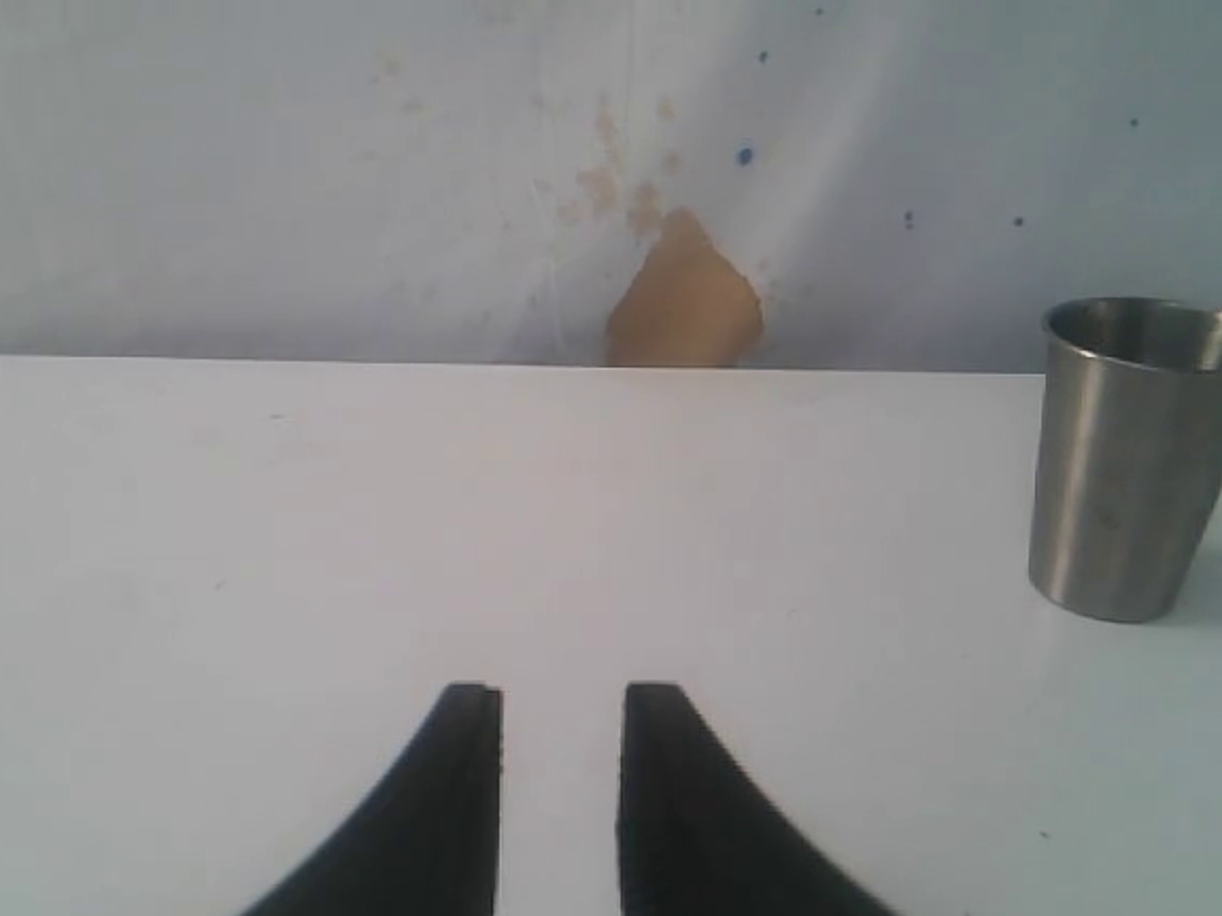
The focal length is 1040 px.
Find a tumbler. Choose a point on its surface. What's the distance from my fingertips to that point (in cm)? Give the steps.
Where the fingertips would meet: at (557, 741), depth ≈ 12.0 cm
Tumbler: at (1125, 455), depth ≈ 41.3 cm
Forward = object depth - fingertip depth = 41.3 - 12.0 = 29.3 cm
Right of the fingertips ≈ 22.6 cm
Down from the fingertips ≈ -3.5 cm
Distance = sqrt(forward^2 + right^2 + down^2) = sqrt(29.3^2 + 22.6^2 + (-3.5)^2) = 37.2 cm
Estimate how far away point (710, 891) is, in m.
0.076
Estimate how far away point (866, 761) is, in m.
0.377
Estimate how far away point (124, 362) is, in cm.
75.3
